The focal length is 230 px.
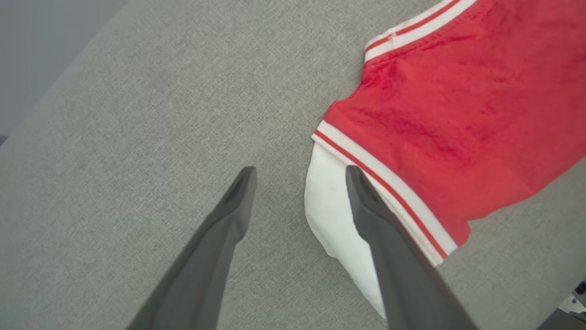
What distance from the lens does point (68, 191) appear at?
17.8cm

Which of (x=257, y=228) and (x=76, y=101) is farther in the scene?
(x=76, y=101)

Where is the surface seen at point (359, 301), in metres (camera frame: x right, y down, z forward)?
(0.050, 0.109, 0.165)

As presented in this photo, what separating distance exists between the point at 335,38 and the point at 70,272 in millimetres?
285

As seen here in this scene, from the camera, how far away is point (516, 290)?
0.546 ft

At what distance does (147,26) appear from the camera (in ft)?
0.614

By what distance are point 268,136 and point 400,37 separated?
0.386 feet

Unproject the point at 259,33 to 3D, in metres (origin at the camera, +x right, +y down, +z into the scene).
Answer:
(-0.026, -0.098, 0.176)

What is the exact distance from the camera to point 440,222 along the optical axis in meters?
0.147

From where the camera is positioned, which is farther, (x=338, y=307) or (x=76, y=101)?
(x=76, y=101)

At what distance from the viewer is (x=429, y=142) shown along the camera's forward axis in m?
0.152

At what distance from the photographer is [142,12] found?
191 mm

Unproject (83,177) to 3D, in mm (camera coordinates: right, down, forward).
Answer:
(-172, 17, 177)

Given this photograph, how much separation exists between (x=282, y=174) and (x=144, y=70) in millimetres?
143

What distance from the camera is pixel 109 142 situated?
17.8 cm

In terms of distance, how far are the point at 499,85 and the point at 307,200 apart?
0.158 meters

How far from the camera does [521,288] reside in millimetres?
166

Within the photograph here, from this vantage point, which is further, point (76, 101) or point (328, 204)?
point (76, 101)

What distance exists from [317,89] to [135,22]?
0.172 m

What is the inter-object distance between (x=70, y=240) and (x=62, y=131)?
3.66 inches

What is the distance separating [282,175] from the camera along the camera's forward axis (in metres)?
0.167
